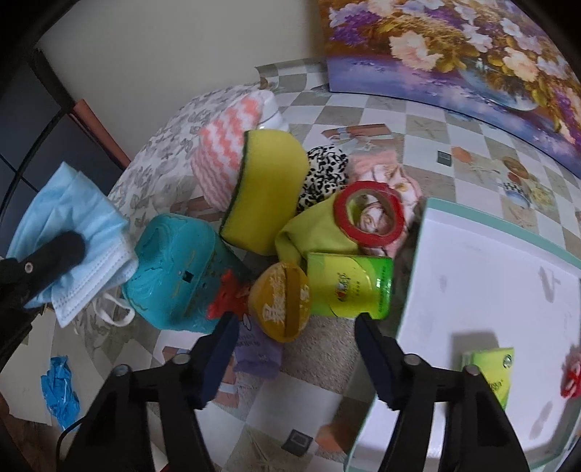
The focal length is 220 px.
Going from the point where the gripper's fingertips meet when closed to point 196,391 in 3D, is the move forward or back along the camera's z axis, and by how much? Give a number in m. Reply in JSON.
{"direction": "back", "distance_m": 0.068}

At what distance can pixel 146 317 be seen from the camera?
12.4 cm

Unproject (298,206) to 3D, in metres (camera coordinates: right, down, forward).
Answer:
(0.004, -0.047, 0.206)

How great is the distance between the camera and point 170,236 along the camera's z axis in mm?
138

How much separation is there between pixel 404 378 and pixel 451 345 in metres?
0.114

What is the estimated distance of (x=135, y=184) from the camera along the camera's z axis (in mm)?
365

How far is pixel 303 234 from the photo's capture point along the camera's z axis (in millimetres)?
171

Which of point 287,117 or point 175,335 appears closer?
point 175,335

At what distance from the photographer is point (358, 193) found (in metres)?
0.174

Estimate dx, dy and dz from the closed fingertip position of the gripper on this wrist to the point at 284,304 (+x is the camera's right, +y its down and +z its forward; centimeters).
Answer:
(-0.7, -0.7, 0.5)

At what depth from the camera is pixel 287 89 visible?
0.366 metres

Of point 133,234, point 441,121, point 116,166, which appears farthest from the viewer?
point 116,166

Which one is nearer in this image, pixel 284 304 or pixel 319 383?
pixel 284 304

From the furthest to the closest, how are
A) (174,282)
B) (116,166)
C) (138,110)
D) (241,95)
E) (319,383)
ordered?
1. (116,166)
2. (138,110)
3. (241,95)
4. (319,383)
5. (174,282)

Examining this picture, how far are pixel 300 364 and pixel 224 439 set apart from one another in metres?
0.109

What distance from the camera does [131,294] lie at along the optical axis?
0.414 ft

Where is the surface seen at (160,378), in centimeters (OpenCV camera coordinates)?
(-4.8, 4.4, 6.0)

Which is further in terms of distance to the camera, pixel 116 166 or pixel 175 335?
pixel 116 166

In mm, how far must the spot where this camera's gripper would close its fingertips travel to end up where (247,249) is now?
58

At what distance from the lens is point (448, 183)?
0.639ft

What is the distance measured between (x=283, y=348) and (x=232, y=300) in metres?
0.058

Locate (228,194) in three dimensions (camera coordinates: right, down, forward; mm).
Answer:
(-62, -57, 196)

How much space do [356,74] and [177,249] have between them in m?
0.380

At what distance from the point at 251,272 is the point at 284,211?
0.228ft

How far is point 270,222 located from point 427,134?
25.3 centimetres

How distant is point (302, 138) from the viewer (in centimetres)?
27.6

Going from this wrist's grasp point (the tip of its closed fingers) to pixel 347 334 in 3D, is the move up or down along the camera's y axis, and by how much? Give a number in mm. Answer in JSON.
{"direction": "down", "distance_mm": 26}
